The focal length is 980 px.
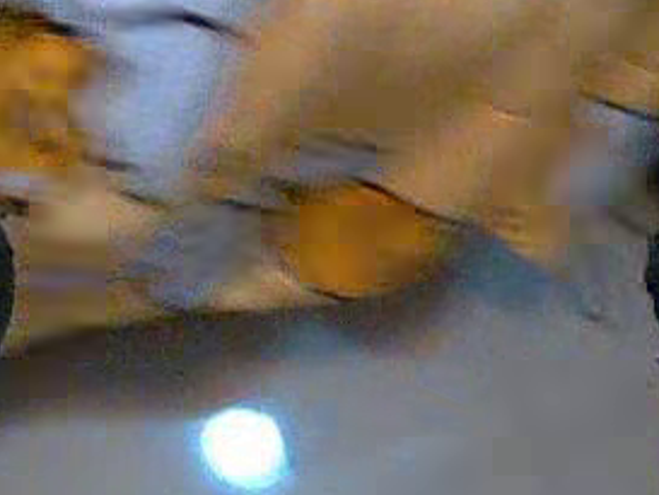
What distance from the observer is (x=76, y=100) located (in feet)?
1.449

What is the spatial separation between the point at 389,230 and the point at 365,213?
2.4cm

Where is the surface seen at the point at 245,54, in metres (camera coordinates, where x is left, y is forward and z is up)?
(0.043, 0.480, 0.096)

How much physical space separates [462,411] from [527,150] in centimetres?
37.0

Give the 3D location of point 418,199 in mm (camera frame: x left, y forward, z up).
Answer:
(-63, 720, 36)

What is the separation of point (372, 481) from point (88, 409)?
0.270 m

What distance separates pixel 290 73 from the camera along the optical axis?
1.651 ft

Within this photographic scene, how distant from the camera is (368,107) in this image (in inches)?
23.62

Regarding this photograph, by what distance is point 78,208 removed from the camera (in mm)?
473

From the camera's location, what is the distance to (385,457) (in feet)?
3.113

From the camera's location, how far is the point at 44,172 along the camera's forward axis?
447 millimetres

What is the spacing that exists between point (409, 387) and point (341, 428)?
3.28 inches

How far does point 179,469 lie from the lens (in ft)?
2.909

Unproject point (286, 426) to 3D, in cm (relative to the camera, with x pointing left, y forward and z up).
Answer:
(4.3, 93.0, -16.4)

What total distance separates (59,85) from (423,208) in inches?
13.90

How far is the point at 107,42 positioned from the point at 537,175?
1.479 ft

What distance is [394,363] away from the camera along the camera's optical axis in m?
0.990

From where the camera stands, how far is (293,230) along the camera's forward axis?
29.08 inches
